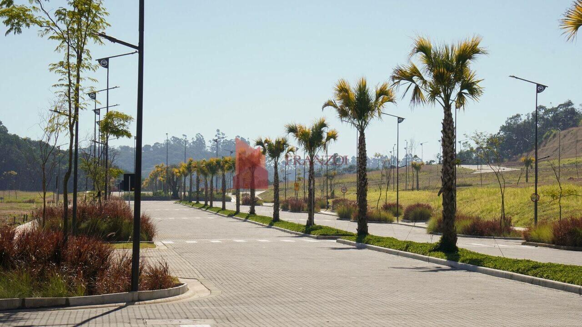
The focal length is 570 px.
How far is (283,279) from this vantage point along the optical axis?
46.4 ft

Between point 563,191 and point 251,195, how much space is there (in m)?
34.0

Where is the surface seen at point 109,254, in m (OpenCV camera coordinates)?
(-3.87, 1.93, 12.09)

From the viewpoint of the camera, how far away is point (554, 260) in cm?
1941

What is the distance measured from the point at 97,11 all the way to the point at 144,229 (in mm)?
11262

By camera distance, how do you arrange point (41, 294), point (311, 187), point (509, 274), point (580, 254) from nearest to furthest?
point (41, 294)
point (509, 274)
point (580, 254)
point (311, 187)

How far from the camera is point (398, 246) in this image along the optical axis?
71.5 ft

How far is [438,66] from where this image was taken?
19812 millimetres

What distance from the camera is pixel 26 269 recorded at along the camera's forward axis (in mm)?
10992

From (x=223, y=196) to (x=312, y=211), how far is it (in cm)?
3224

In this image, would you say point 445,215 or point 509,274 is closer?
point 509,274

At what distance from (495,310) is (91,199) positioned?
3334cm

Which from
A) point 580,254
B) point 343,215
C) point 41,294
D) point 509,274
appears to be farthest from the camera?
point 343,215

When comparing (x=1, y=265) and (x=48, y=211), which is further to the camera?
(x=48, y=211)

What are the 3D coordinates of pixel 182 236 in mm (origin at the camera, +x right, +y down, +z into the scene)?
(-5464, 3684, 28438)

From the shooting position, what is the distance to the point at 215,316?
31.3 ft

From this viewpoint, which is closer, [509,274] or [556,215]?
[509,274]

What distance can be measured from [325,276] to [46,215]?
14650 mm

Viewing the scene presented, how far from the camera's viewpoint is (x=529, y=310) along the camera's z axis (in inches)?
408

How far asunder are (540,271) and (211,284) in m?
8.33

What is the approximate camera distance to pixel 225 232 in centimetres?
3166

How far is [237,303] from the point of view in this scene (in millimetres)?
10914

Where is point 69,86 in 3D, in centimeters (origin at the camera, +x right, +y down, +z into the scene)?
(-598, -208, 1528)
